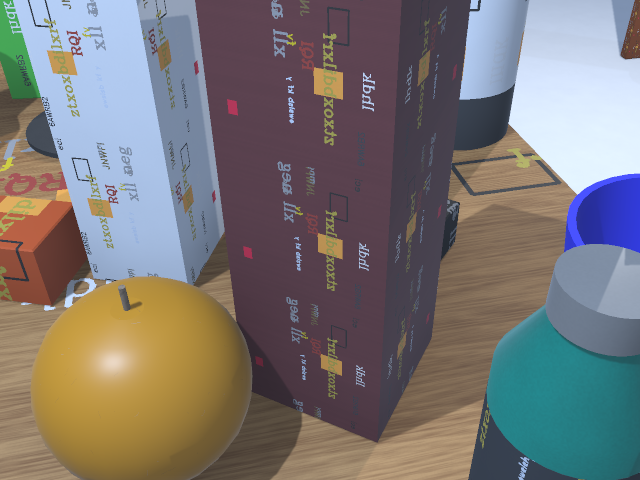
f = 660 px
- the surface at (x=159, y=215) range from camera: 33.0 cm
- the surface at (x=310, y=135) distance from viewpoint: 20.6 cm
- the surface at (x=314, y=253) depth (from camera): 23.4 cm
- the surface at (x=384, y=38) depth from viewpoint: 17.7 cm
- the surface at (x=570, y=239) observed depth: 22.9 cm
- range to the surface at (x=577, y=26): 252.4 cm
- measured depth of the surface at (x=30, y=275): 34.0 cm
